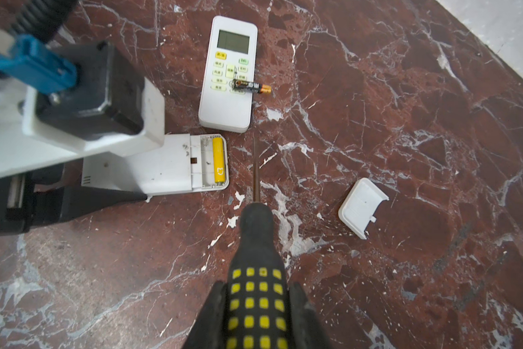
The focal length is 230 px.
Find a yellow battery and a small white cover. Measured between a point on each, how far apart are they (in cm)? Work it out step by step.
Yellow battery: pixel (218, 159), depth: about 22.6 cm
Small white cover: pixel (360, 207), depth: about 25.4 cm
Offset across the image: about 16.2 cm
Depth offset = 25.4 - 22.6 = 2.8 cm
Distance = sqrt(offset across the image^2 + depth offset^2) = sqrt(16.2^2 + 2.8^2) = 16.4 cm
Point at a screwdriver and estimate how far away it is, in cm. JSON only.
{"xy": [256, 294], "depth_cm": 6.9}
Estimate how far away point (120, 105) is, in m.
0.091
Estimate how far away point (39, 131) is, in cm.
8.9
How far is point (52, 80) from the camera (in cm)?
8.2
